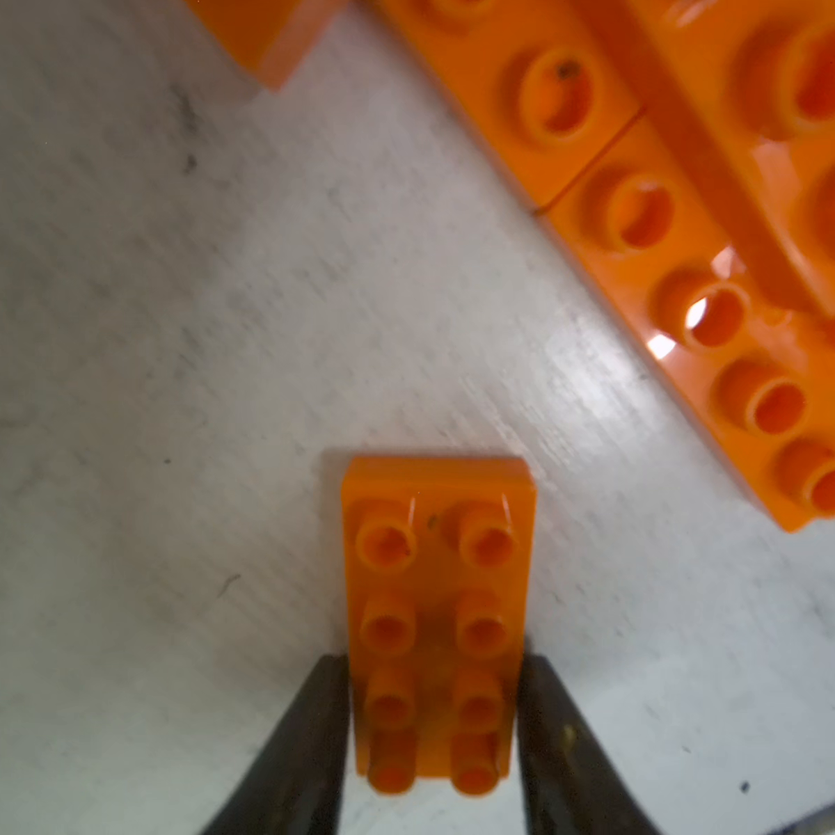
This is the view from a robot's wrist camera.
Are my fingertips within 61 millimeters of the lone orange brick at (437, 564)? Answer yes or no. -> Yes
